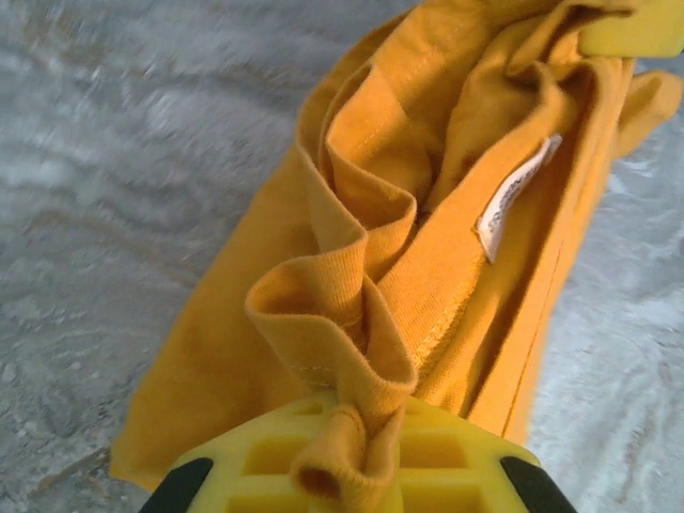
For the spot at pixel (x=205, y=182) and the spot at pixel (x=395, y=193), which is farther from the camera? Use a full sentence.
Given the spot at pixel (x=205, y=182) and the spot at pixel (x=395, y=193), the farther one from the lens is the spot at pixel (x=205, y=182).

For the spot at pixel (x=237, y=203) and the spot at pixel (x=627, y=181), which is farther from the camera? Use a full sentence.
Given the spot at pixel (x=237, y=203) and the spot at pixel (x=627, y=181), the farther one from the lens is the spot at pixel (x=627, y=181).

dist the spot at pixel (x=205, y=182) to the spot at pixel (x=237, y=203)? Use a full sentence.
In the real scene, the spot at pixel (x=205, y=182) and the spot at pixel (x=237, y=203) are separated by 1.7 centimetres, point to point.

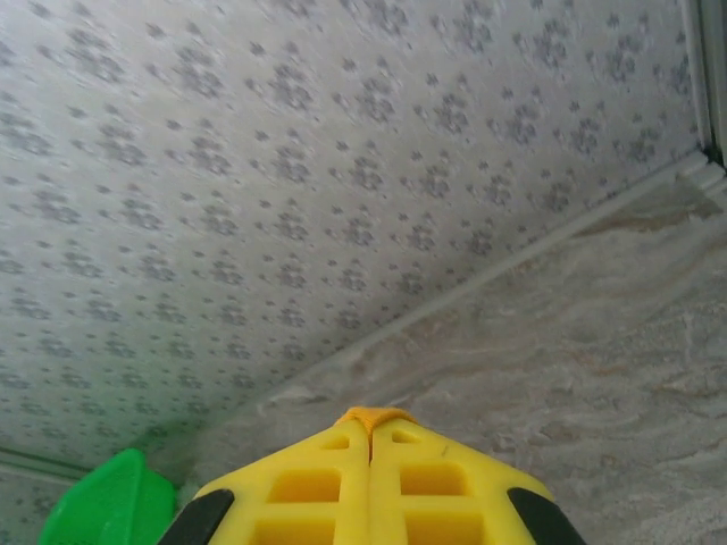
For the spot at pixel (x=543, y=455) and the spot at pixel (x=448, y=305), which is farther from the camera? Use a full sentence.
Given the spot at pixel (x=543, y=455) and the spot at pixel (x=448, y=305), the farther one from the lens is the spot at pixel (x=448, y=305).

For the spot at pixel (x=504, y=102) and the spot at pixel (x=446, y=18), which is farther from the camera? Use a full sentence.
Given the spot at pixel (x=504, y=102) and the spot at pixel (x=446, y=18), the farther one from the lens is the spot at pixel (x=504, y=102).

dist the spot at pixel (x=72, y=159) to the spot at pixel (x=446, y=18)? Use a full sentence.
In the real scene, the spot at pixel (x=72, y=159) and the spot at pixel (x=446, y=18) are separated by 39.9 centimetres, point to point.

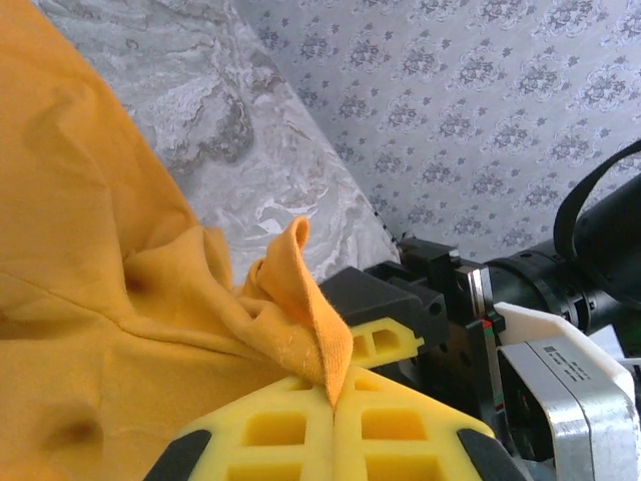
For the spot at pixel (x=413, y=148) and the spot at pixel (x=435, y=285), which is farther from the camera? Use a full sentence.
Given the spot at pixel (x=413, y=148) and the spot at pixel (x=435, y=285), the farther one from the lens is the spot at pixel (x=413, y=148).

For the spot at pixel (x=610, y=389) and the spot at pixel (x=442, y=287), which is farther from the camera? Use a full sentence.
Given the spot at pixel (x=610, y=389) and the spot at pixel (x=442, y=287), the farther one from the lens is the spot at pixel (x=442, y=287).

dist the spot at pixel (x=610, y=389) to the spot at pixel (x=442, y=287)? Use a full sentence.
In the real scene, the spot at pixel (x=610, y=389) and the spot at pixel (x=442, y=287) are separated by 7.5 centimetres, point to point.

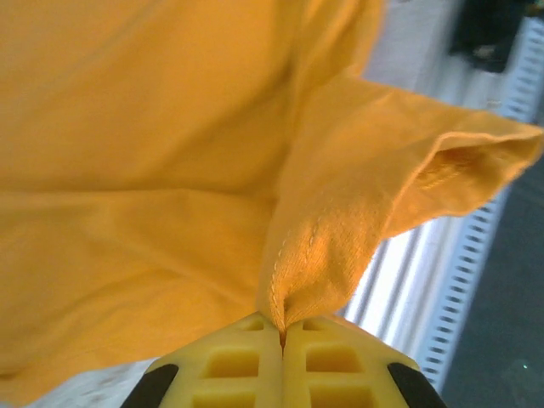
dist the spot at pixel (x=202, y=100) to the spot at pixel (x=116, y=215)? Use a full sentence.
In the real scene, the spot at pixel (x=202, y=100) and the spot at pixel (x=116, y=215) are separated by 11.2 centimetres, point to point.

